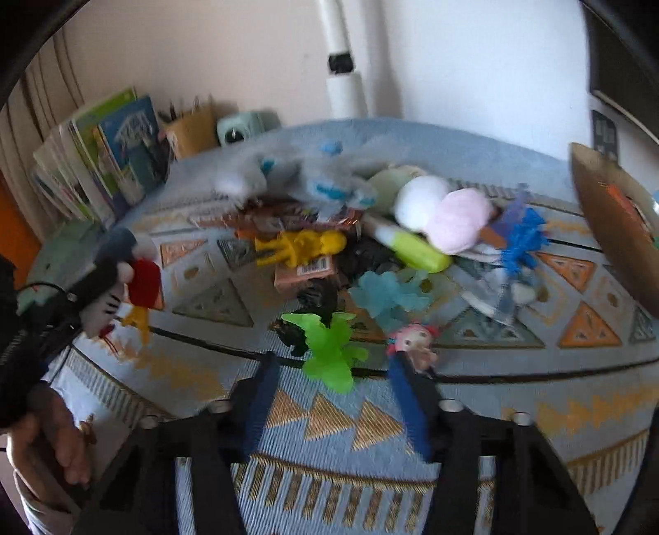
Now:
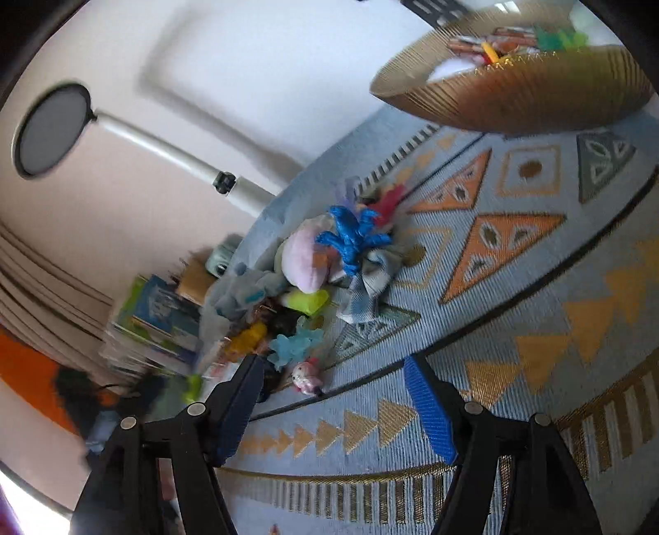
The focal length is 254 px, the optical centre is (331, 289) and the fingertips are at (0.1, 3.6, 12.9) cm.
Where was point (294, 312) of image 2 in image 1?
[386, 252]
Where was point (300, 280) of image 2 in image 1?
[441, 233]
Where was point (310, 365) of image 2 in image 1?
[430, 336]
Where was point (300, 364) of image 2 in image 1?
[422, 329]
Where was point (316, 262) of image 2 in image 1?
[480, 232]
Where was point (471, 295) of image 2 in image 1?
[577, 353]
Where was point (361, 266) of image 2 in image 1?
[516, 271]
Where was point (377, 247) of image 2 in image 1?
[526, 266]
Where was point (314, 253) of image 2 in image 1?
[485, 224]
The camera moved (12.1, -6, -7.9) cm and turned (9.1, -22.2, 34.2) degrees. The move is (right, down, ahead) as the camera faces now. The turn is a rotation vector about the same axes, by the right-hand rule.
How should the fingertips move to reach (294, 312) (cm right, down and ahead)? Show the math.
Same point in image 1: (386, 252)
Lens distortion: small
With the camera's turn undone = (386, 252) rotated by (-9.1, 22.2, -34.2) degrees = (471, 229)
Shift in x = 471 − 294 = 177 px
Pixels from centre = 471 − 331 = 140 px
Depth = (focal length × move right − pixels from centre × move ahead) ÷ shift = (254 × 12.1 − 140 × (-7.9)) ÷ 177 = (3073.4 − (-1106)) ÷ 177 = 4179.4 ÷ 177 = 23.6 cm
Right of the camera = (x − centre x) × depth ÷ focal length = (294 − 331) × 23.6 ÷ 254 = -3.4 cm
Down from the camera = (y − centre y) × depth ÷ focal length = (312 − 289) × 23.6 ÷ 254 = 2.1 cm
From the fingertips = (right, down, depth) − fingertips = (-3.4, 2.1, 23.6) − (0.1, 3.6, 12.9) = (-3.5, -1.5, 10.7) cm
Between the fingers? no
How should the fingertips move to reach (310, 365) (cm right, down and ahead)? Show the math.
Same point in image 1: (430, 336)
Lens distortion: small
With the camera's turn undone = (430, 336) rotated by (-9.1, 22.2, -34.2) degrees = (599, 276)
Shift in x = 599 − 310 = 289 px
Pixels from centre = 599 − 331 = 268 px
Depth = (focal length × move right − pixels from centre × move ahead) ÷ shift = (254 × 12.1 − 268 × (-7.9)) ÷ 289 = (3073.4 − (-2117.2)) ÷ 289 = 5190.6 ÷ 289 = 18.0 cm
Right of the camera ≈ -1.5 cm
Down from the camera ≈ 5.6 cm
From the fingertips = (right, down, depth) − fingertips = (-1.5, 5.6, 18.0) − (0.1, 3.6, 12.9) = (-1.6, 2.0, 5.1) cm
Between the fingers? no
